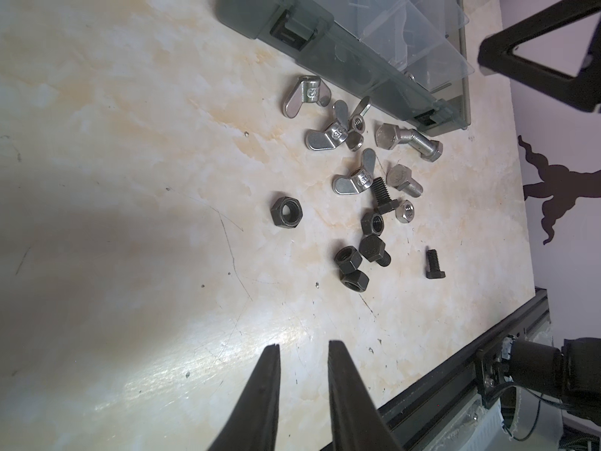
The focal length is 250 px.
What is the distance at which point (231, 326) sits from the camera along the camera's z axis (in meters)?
0.165

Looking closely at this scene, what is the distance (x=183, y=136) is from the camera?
154 millimetres

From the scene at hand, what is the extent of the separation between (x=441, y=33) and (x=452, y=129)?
98 millimetres

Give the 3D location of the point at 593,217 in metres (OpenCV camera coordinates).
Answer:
(0.635, -0.017, 0.544)

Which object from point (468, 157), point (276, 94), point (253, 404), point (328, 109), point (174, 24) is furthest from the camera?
point (468, 157)

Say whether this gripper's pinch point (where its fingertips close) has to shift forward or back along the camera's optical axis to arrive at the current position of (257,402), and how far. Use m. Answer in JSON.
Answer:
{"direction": "back", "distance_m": 0.029}

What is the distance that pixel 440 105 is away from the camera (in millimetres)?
258

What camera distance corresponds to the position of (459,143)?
38.9 centimetres

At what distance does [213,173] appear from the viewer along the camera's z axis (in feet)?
0.537

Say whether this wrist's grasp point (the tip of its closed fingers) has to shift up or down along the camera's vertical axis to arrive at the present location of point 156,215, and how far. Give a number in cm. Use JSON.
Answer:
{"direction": "up", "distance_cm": 5.3}

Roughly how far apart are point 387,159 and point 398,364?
202mm

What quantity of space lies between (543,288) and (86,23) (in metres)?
0.877

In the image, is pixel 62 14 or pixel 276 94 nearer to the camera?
pixel 62 14

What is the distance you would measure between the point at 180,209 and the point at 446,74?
1.110 feet

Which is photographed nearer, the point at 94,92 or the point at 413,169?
the point at 94,92

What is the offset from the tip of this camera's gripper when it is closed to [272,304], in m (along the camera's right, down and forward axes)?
(-0.020, 0.005, 0.086)

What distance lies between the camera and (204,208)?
0.159 metres

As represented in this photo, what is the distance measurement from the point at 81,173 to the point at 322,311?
0.177 meters

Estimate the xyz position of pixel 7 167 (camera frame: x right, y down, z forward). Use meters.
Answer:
(-0.131, -0.024, 0.111)

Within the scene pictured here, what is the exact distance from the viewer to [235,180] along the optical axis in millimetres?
172

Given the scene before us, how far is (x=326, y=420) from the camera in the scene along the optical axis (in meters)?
0.205

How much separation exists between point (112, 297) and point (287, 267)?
10.7 centimetres

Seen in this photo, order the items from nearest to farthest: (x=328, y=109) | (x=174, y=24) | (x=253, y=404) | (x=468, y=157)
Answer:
(x=253, y=404)
(x=174, y=24)
(x=328, y=109)
(x=468, y=157)

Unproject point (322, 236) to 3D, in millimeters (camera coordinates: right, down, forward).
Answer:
(19, 8, 214)

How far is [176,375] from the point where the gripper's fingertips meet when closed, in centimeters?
9.1

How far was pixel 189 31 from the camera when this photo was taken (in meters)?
0.159

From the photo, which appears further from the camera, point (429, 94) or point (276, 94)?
point (429, 94)
